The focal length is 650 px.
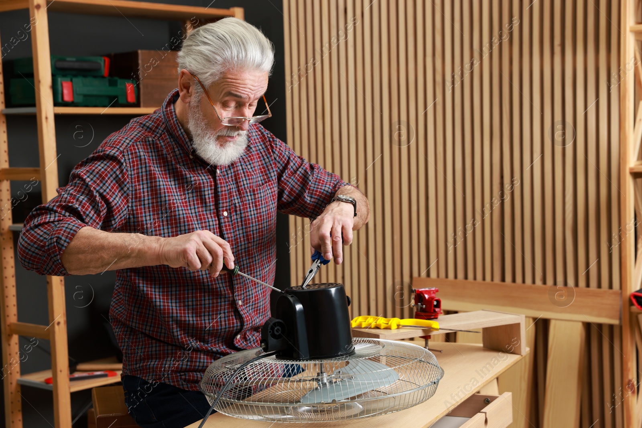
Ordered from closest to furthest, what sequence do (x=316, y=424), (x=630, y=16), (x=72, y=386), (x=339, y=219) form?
(x=316, y=424), (x=339, y=219), (x=630, y=16), (x=72, y=386)

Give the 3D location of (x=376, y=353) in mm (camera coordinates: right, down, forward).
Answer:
(130, 328, 1533)

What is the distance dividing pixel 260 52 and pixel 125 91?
5.85ft

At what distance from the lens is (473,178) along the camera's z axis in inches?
132

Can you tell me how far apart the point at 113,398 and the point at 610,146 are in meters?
2.35

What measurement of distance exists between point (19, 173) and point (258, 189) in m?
1.64

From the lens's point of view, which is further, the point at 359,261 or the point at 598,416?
the point at 359,261

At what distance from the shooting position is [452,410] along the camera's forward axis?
6.61 feet

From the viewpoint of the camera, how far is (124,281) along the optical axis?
206 centimetres

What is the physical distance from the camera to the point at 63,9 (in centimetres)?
349

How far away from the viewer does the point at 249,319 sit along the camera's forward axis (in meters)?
2.12

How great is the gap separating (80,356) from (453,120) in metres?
2.51

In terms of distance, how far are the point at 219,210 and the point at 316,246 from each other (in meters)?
0.39

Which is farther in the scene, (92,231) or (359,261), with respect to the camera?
(359,261)

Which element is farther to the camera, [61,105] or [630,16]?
[61,105]

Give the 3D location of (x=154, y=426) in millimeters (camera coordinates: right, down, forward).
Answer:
(-514, 658, 2020)

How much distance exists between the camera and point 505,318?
2385 mm

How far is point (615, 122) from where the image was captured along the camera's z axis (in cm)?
293

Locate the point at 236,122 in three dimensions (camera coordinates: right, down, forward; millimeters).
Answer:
(-260, -279, 2004)

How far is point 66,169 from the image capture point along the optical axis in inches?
147

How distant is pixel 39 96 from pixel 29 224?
62.5 inches

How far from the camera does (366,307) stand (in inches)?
150

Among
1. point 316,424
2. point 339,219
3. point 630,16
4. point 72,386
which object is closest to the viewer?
point 316,424
